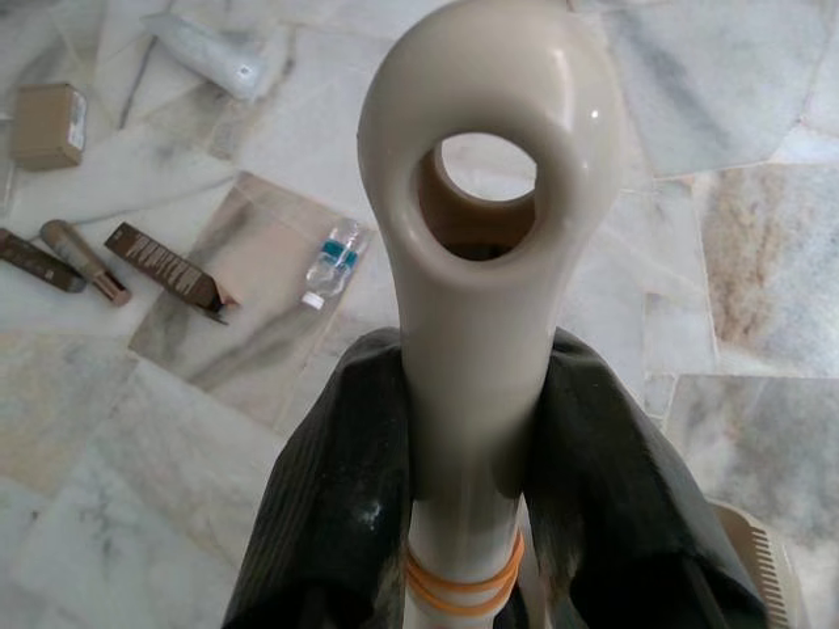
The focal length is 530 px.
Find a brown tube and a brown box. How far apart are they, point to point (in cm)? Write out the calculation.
Brown tube: at (81, 258), depth ≈ 76.0 cm
Brown box: at (164, 262), depth ≈ 73.4 cm
Offset across the image ≈ 13.3 cm
Depth offset = 76.0 − 73.4 = 2.6 cm
Distance = √(offset across the image² + depth offset²) = √(13.3² + 2.6²) = 13.6 cm
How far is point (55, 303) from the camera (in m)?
0.776
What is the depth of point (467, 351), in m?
0.064
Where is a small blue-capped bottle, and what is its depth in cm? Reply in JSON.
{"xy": [331, 258], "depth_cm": 72.0}
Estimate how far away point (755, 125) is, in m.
0.792
